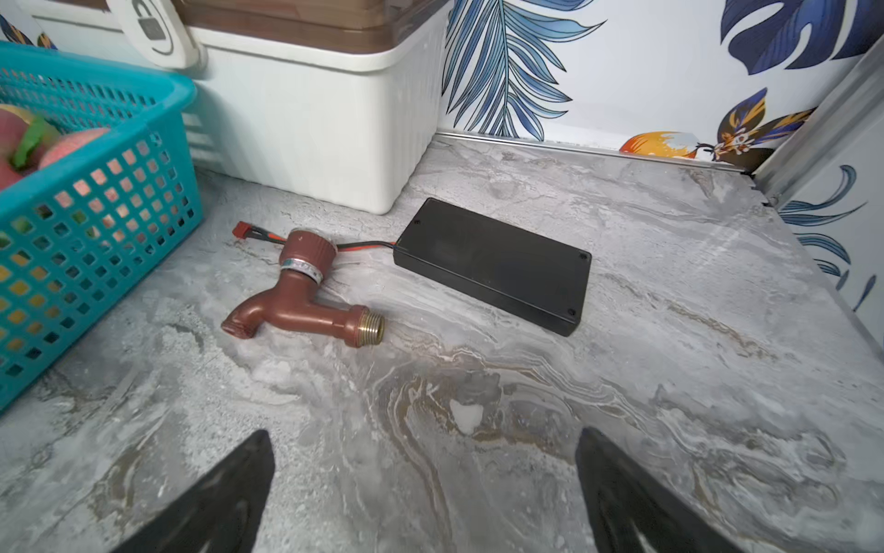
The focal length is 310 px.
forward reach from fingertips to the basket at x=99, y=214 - 12.2 centimetres
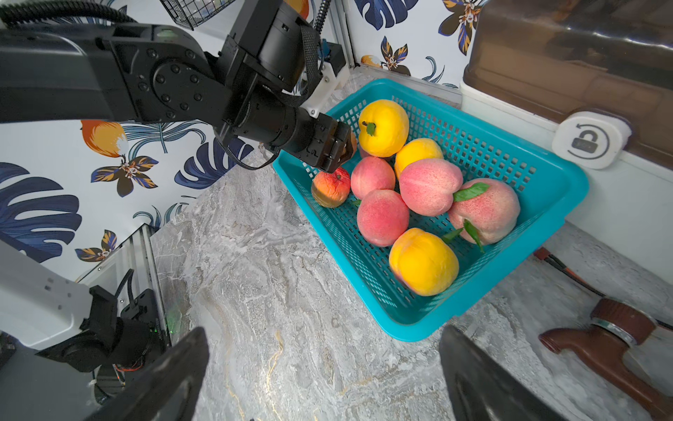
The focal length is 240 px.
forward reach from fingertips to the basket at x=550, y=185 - 18.8 centimetres
